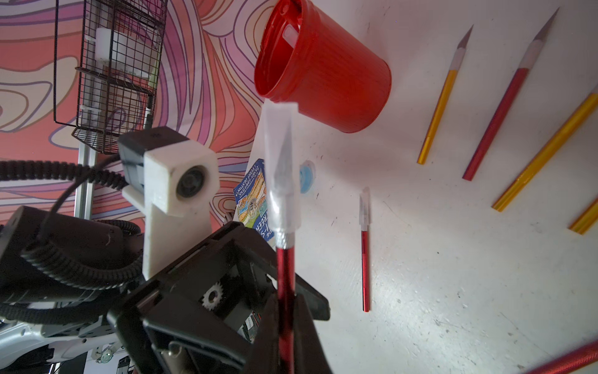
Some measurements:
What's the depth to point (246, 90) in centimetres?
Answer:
62.6 centimetres
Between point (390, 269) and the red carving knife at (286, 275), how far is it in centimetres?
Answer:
21.0 centimetres
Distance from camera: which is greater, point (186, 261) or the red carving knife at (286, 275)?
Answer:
point (186, 261)
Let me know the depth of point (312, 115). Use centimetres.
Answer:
27.6 centimetres
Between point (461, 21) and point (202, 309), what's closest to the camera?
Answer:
point (202, 309)
